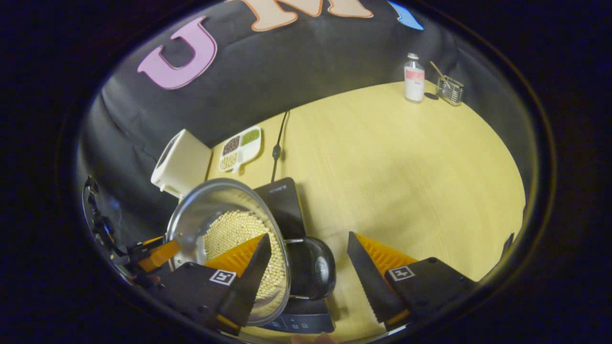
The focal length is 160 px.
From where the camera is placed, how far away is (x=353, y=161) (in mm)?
305

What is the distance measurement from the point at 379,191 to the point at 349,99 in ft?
1.173

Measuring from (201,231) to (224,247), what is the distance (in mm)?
70

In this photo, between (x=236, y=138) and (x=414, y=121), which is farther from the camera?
(x=236, y=138)

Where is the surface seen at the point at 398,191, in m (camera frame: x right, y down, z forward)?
(0.165, 0.032, 0.239)

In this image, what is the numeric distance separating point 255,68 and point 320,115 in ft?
0.834

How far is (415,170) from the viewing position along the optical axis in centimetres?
24.6

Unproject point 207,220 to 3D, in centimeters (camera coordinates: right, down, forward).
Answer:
(-19.2, 9.7, 24.1)

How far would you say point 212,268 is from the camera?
69 millimetres

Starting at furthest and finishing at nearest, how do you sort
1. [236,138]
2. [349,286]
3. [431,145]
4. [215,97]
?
[236,138]
[215,97]
[431,145]
[349,286]

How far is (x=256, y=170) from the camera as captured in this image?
374mm

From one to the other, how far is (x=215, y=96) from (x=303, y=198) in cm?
42.0

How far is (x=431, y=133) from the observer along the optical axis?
0.271 meters

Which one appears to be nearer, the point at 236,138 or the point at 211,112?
the point at 211,112

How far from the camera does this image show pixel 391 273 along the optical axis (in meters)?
0.066

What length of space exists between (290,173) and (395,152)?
23.5 centimetres

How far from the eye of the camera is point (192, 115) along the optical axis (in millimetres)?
348

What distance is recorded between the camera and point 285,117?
1.494ft

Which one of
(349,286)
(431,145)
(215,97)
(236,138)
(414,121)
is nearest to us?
(349,286)

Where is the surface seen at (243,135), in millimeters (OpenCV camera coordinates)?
(-208, -150, 459)

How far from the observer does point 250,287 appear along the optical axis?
0.076m

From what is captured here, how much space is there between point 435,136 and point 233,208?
1.540ft
